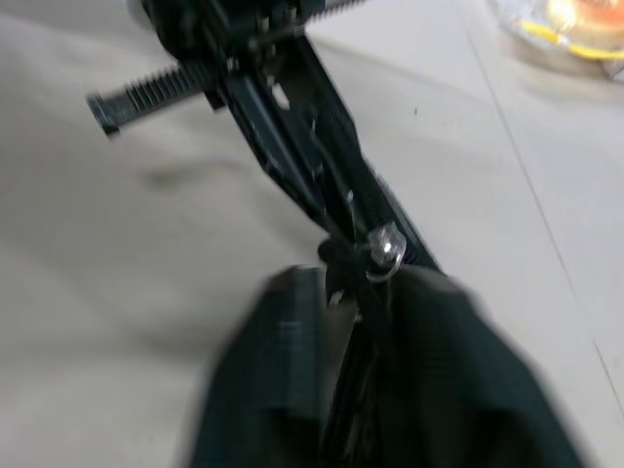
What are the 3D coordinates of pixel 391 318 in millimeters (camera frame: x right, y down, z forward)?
(16, 18, 88)

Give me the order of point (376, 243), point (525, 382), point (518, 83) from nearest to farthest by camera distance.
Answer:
point (525, 382) < point (376, 243) < point (518, 83)

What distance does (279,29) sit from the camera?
12.7cm

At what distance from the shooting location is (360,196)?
10.8 centimetres

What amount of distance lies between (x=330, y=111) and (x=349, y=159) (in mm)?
16

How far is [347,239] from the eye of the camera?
10.5 centimetres

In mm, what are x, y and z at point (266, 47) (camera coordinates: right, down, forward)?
(-14, -55, 126)

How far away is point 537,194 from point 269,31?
0.280 m

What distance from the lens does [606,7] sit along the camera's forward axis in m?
0.426

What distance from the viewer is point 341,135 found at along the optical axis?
116 millimetres

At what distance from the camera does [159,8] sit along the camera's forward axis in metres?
0.135

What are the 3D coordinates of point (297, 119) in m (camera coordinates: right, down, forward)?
(-0.004, -0.033, 0.122)

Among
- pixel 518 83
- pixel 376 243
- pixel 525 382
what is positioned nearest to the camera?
pixel 525 382

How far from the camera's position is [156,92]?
0.478ft

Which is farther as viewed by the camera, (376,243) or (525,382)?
(376,243)

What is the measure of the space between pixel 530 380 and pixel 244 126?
9.7cm

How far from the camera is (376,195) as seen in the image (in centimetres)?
10.9

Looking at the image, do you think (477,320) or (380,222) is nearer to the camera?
(477,320)

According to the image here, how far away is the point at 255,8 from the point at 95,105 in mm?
65

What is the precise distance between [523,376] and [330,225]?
0.057 metres

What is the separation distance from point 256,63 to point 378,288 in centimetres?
7.7

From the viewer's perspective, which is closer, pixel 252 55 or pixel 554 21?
pixel 252 55

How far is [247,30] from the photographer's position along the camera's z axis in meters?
0.124
